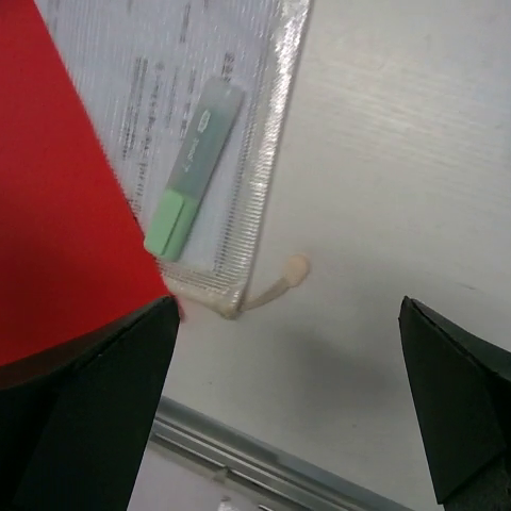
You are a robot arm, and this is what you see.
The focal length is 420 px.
- 5.1 cm wide hole, the green marker @ column 218, row 105 pass or not
[A] Yes
[B] No
- A
- Depth of the green marker @ column 218, row 105 from the viewer?
[A] 25.0 cm
[B] 35.1 cm
[C] 12.6 cm
[D] 17.8 cm
- A
- wondering how long the green marker @ column 218, row 105 is
[A] 6.9 cm
[B] 32.2 cm
[C] 11.5 cm
[D] 19.3 cm
- C
